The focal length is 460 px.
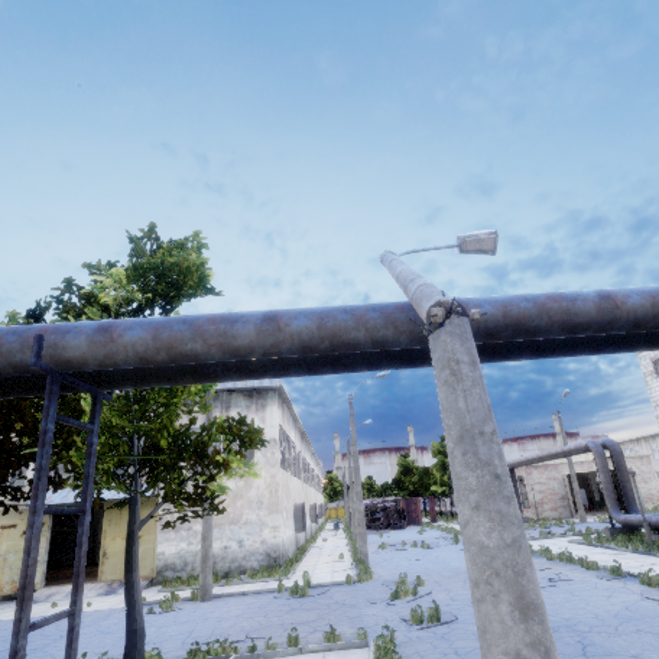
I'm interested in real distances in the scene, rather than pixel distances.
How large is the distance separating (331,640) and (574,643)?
5191mm

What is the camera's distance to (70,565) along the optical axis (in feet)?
116

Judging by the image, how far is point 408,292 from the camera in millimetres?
5260

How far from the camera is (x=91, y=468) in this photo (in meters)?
6.13

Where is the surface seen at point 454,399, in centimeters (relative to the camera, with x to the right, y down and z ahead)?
(102, 57, 365)

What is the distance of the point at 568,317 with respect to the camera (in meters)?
5.40

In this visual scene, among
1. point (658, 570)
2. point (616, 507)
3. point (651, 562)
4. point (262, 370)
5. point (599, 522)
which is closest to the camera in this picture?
point (262, 370)

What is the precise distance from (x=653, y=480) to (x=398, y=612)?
41.6 metres

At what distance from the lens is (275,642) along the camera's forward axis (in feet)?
37.4

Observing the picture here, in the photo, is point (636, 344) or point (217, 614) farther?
point (217, 614)

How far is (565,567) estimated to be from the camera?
17.2 meters

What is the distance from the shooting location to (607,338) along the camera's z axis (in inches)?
248

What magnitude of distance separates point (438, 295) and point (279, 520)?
76.8ft

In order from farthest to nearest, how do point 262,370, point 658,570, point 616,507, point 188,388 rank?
point 616,507 → point 658,570 → point 188,388 → point 262,370

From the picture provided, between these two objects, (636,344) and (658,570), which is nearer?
(636,344)

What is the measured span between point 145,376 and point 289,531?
85.2 ft

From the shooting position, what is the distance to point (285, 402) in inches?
1234

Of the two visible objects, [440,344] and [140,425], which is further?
[140,425]

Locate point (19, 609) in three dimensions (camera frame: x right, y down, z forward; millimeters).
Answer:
(-3005, 2737, 4653)

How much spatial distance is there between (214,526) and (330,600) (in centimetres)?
1108

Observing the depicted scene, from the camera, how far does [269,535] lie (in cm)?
2464

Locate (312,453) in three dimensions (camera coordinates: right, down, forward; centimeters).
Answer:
(-206, 1659, 6146)

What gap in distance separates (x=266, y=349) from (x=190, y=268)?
6.55m
